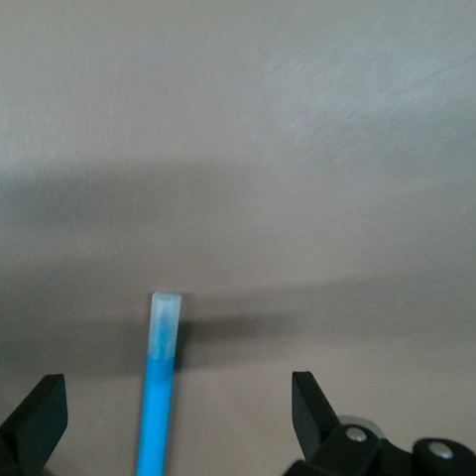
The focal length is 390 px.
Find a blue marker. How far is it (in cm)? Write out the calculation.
Pixel: (158, 398)
Edges: (144, 383), (172, 386)
Size in pixels = √((172 - 144)² + (386 - 383)²) = 28 px
Real size ≈ 1.6 cm
Distance from the camera = focal length × real size / size in pixels = 390 × 1.6 / 28 = 22.3 cm
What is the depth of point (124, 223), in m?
0.203
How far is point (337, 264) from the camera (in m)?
0.205
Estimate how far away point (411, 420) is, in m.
0.226
